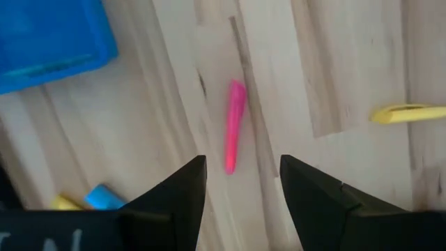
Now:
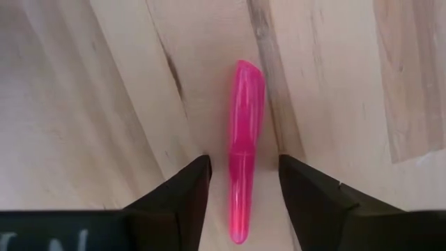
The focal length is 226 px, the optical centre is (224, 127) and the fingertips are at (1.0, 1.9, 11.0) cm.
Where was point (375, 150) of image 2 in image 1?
[304, 129]
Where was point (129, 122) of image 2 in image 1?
[178, 107]
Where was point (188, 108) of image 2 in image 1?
[208, 101]
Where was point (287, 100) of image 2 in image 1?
[257, 99]
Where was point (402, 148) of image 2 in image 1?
[318, 128]
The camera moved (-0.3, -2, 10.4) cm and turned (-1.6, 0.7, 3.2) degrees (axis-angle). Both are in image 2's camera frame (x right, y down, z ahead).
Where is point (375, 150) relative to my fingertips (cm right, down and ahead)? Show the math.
Match in image 1: (304, 129)
Lens distortion: small
With the camera's turn undone = (304, 129) rotated by (1.6, -0.7, -3.2) degrees = (301, 118)
Parallax in x = 301 - 375 = -74 px
Pixels from centre = 301 - 224 = 77 px
Depth = (focal length · move right - pixels from centre · move ahead) / parallax = (226 · (-0.3) - 77 · 10.4) / (-74) = (-67.8 - 800.8) / (-74) = -868.6 / (-74) = 11.7 cm
Right of the camera = (x - centre x) · depth / focal length = (375 - 224) · 11.7 / 226 = 7.8 cm
Down from the camera = (y - centre y) · depth / focal length = (150 - 127) · 11.7 / 226 = 1.2 cm
Offset = (right, down, depth) - fingertips = (7.8, 1.2, 11.7) - (1.0, 1.9, 11.0) = (6.8, -0.7, 0.7) cm
Between the fingers? no
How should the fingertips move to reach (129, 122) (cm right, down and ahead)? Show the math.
Match in image 1: (178, 107)
Lens distortion: small
With the camera's turn undone = (178, 107) rotated by (1.6, -0.7, -3.2) degrees = (174, 103)
Parallax in x = 174 - 129 = 45 px
Pixels from centre = 174 - 224 = -50 px
Depth = (focal length · move right - pixels from centre · move ahead) / parallax = (226 · (-0.3) - (-50) · 10.4) / 45 = (-67.8 - (-520)) / 45 = 452.2 / 45 = 10.0 cm
Right of the camera = (x - centre x) · depth / focal length = (129 - 224) · 10.0 / 226 = -4.2 cm
Down from the camera = (y - centre y) · depth / focal length = (122 - 127) · 10.0 / 226 = -0.2 cm
Offset = (right, down, depth) - fingertips = (-4.2, -0.2, 10.0) - (1.0, 1.9, 11.0) = (-5.2, -2.1, -1.0) cm
Between the fingers? no
